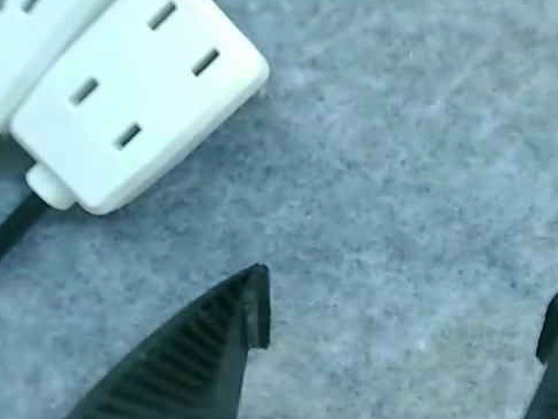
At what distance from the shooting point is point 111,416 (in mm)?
84

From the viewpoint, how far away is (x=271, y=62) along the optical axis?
0.383 feet

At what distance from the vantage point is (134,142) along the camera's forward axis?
0.339 ft

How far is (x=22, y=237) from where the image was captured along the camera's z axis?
0.414ft

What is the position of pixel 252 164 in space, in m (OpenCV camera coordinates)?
(-0.006, -0.011, 0.120)

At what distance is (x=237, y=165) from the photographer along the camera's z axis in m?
0.120

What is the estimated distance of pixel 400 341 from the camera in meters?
0.125

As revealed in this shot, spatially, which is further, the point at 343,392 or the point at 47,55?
the point at 343,392

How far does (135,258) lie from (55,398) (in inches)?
1.58

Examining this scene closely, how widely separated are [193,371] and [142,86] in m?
0.054

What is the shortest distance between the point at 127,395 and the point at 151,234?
44 mm

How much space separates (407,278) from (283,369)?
0.037 metres

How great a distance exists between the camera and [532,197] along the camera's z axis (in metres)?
0.117

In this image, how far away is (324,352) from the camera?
0.126 meters

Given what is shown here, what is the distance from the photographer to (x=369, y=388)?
12.8 centimetres

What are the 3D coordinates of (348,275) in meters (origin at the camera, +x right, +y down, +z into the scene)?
(0.016, 0.016, 0.122)

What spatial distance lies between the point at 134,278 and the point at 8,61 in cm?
5.4

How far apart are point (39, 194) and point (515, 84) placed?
108 mm

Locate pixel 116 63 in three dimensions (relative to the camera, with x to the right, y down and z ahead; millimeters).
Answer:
(-31, -28, 101)

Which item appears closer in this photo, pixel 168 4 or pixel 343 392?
pixel 168 4
